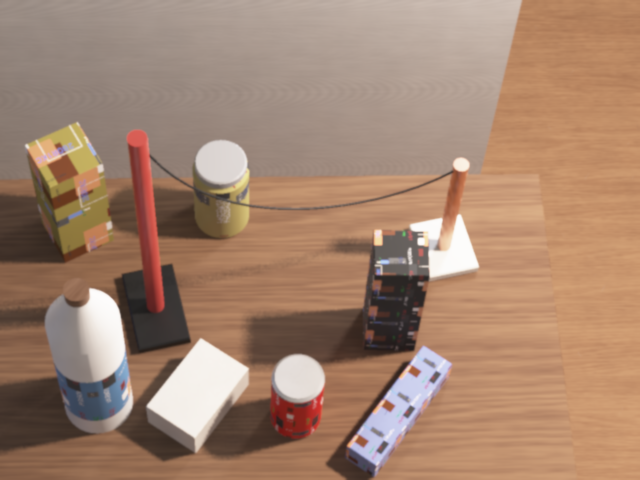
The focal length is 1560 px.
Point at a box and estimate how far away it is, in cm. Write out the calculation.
Location: (398, 411)
Endpoints: (357, 465), (438, 356)
Size in the image = √((438 − 357)² + (465 − 356)²) = 136 px
Real size ≈ 18.1 cm
Depth = focal length × real size / size in the image = 1560 × 18.1 / 136 = 207.6 cm
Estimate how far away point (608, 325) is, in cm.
293.3
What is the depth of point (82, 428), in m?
2.019
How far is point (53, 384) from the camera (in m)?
2.055
